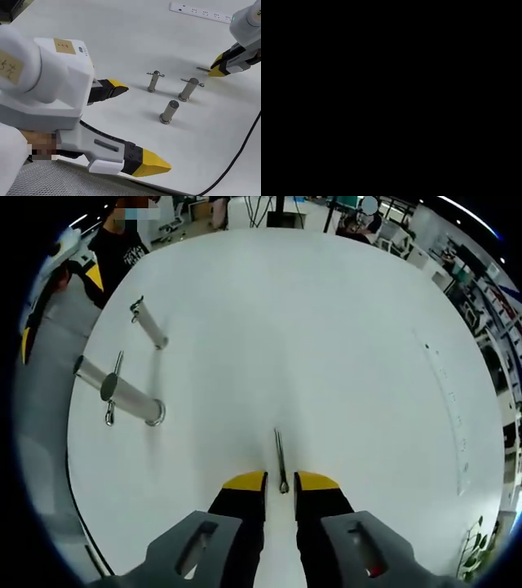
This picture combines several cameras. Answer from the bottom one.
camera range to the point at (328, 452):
13.2 cm.
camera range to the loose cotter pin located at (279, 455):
12.9 cm.
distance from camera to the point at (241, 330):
17.0 cm.
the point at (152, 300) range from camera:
18.9 cm.
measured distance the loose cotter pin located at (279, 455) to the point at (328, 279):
26.6 cm.
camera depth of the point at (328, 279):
22.2 cm.
